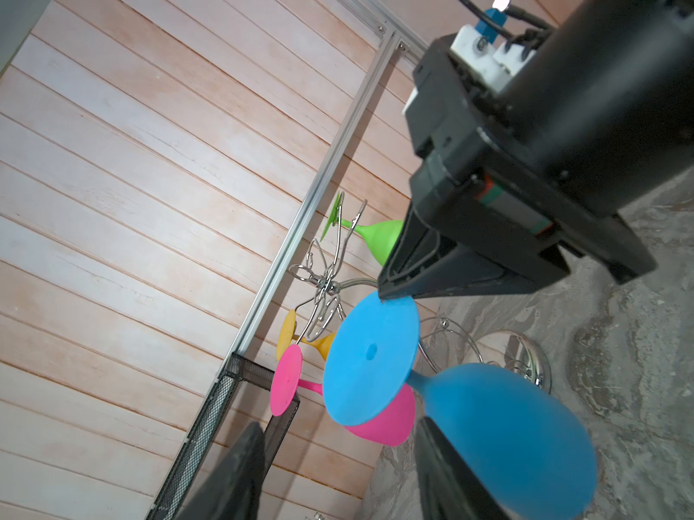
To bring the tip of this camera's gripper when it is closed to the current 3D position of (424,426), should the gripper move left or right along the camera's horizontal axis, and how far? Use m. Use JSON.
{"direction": "right", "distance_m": 0.027}

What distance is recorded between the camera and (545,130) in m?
0.088

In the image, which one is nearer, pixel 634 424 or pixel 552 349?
pixel 634 424

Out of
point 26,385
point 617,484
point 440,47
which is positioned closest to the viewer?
point 440,47

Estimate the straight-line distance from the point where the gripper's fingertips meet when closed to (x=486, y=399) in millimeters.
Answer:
120

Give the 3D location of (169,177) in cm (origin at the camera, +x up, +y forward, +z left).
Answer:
(15.4, 57.3, 35.4)

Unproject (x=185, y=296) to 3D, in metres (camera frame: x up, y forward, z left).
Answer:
(-0.069, 0.568, 0.322)

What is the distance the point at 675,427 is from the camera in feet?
0.933

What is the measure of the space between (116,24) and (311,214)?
495 millimetres

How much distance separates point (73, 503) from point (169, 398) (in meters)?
0.215

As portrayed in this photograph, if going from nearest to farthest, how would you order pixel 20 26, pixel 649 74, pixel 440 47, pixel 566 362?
pixel 649 74
pixel 440 47
pixel 566 362
pixel 20 26

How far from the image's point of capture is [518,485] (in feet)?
0.554

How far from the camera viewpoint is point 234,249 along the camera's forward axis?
1.974 feet

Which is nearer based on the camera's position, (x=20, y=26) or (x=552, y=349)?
(x=552, y=349)

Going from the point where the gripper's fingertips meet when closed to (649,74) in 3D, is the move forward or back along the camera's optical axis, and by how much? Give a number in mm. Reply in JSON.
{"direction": "back", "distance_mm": 19}

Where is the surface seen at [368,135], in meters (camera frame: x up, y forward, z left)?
(0.272, 0.696, -0.049)

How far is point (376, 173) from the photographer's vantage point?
69.9 cm

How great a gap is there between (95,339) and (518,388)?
66.3 cm

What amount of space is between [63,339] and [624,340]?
850 mm

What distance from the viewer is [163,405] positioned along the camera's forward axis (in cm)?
54.1

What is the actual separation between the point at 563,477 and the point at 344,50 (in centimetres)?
77.1

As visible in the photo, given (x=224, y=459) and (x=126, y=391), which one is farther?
(x=126, y=391)

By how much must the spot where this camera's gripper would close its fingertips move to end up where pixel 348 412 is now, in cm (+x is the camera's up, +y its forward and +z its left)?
(-1.8, 5.2, -0.4)

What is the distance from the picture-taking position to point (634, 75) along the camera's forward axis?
0.075 m

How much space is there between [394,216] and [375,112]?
0.234 m

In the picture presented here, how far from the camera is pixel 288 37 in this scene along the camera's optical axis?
64.2 cm

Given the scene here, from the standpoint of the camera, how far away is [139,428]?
526 mm
